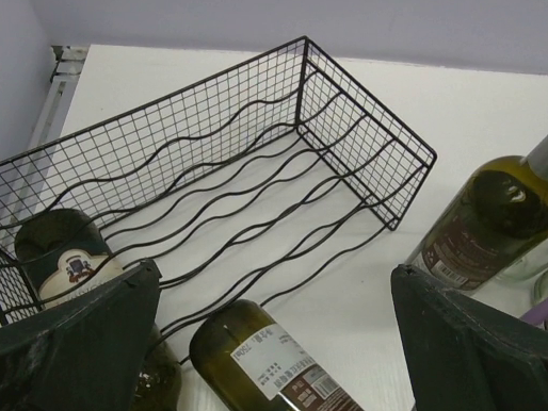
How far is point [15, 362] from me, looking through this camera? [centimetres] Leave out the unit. 7.6
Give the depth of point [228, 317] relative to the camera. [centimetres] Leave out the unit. 33.0
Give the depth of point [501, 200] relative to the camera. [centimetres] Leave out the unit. 29.1
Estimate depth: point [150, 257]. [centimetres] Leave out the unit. 46.3
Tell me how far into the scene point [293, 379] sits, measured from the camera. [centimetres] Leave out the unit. 29.4
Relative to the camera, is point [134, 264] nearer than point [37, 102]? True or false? True
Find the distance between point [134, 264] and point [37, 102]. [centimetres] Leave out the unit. 32.5
